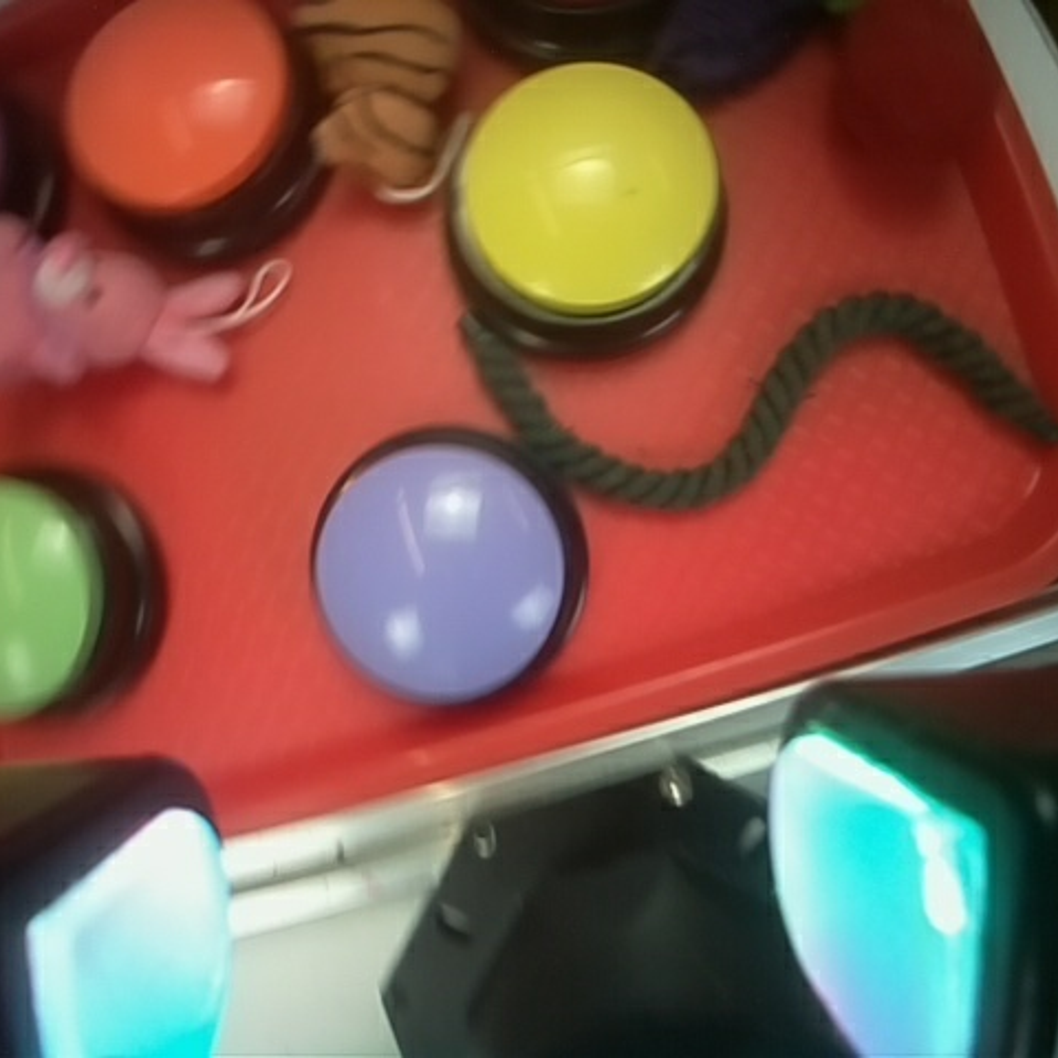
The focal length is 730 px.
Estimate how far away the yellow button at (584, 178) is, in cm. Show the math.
Real span ≈ 8.3 cm
Edge pixels: (584, 62), (584, 351)
Span in the image = 351 - 62 = 289 px
Distance = focal length · real span / span in the image = 730 · 8.3 / 289 = 21.0 cm
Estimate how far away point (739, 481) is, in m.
0.23
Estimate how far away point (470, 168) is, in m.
0.21
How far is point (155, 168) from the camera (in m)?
0.21
